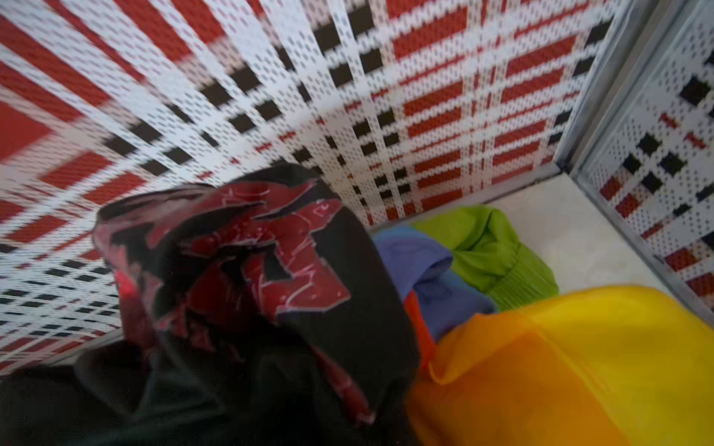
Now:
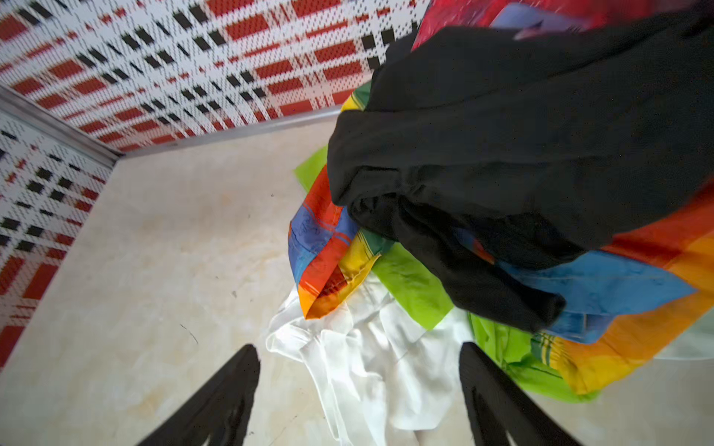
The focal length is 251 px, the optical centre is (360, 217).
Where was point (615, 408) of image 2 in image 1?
out of view
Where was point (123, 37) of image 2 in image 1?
out of view
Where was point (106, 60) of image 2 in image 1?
out of view
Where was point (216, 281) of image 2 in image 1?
out of view
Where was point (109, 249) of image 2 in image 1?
out of view
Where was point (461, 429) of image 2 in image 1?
out of view
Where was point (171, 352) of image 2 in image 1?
out of view
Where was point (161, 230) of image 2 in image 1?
out of view
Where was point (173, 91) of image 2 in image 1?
[64, 317]
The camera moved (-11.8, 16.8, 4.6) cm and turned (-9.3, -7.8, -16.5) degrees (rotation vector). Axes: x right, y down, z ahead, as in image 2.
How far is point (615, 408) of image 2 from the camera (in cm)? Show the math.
Same point in image 1: out of view, so can't triangulate
Estimated depth ≈ 19.8 cm
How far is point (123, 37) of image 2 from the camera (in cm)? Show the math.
Same point in image 1: out of view, so can't triangulate
Estimated depth ≈ 39.2 cm
